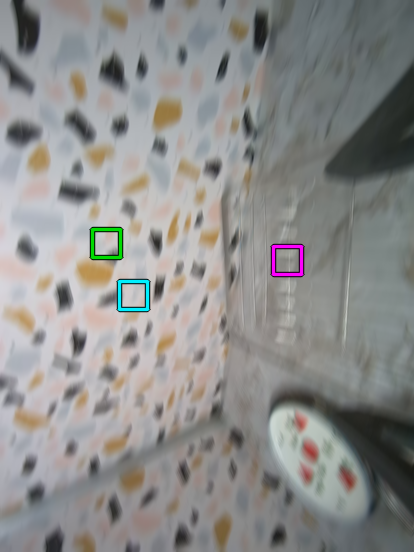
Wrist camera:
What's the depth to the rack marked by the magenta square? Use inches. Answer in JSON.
{"estimate_in": 19.3}
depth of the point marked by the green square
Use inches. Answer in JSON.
{"estimate_in": 18.2}
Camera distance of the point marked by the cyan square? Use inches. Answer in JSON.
{"estimate_in": 20.7}
